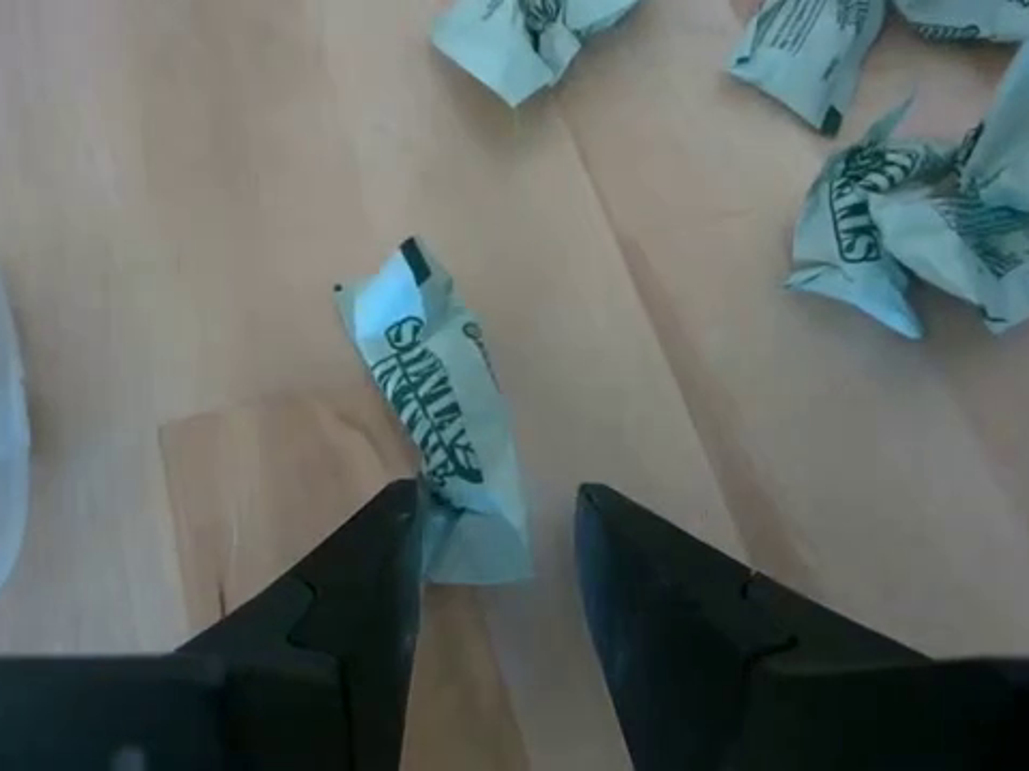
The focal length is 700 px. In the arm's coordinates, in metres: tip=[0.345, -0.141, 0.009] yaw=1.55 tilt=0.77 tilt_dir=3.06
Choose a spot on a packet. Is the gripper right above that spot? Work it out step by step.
Packet: pixel (442, 418)
Where the gripper would land: (501, 513)
Offset right in the image: about -0.009 m
Offset up in the image: about 0.012 m
Image right, in the arm's axes = (cos(yaw), sin(yaw)) = (cos(1.55), sin(1.55)) = (0.021, 1.000)
Image up, in the arm's axes = (-sin(yaw), cos(yaw)) = (-1.000, 0.021)
Move = offset right * image right + offset up * image up = -0.009 * (0.021, 1.000) + 0.012 * (-1.000, 0.021) = (-0.012, -0.009) m
New position = tip + move = (0.345, -0.141) + (-0.012, -0.009) = (0.333, -0.150) m
Length of the move = sqrt((-0.012)^2 + (-0.009)^2) = 0.015 m
Lined up (within 0.02 m)? 0.015 < 0.02, so yes
